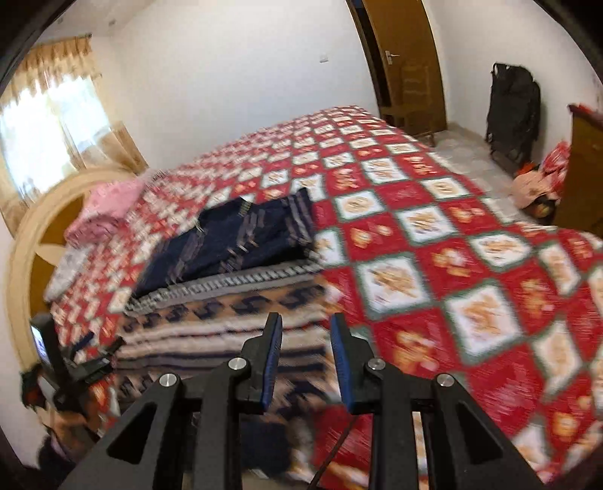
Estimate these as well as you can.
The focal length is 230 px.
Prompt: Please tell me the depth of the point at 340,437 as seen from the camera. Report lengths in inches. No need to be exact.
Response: 7 inches

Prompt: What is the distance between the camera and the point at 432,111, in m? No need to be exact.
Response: 1.80 meters

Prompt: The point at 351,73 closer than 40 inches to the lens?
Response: No

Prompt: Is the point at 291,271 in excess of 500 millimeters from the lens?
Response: No

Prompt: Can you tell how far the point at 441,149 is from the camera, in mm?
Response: 1880 millimeters

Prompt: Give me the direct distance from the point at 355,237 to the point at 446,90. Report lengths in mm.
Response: 2927 millimeters

